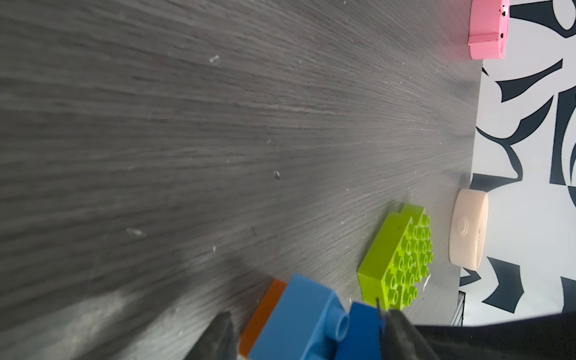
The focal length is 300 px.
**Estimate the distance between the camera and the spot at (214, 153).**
around 10.7cm

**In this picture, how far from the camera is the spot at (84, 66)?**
around 7.4cm

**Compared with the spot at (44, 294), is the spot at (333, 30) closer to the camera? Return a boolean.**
false

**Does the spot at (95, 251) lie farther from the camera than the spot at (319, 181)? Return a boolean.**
false

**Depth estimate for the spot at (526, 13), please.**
around 54.8cm

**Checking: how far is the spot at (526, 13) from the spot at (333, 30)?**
around 63.8cm

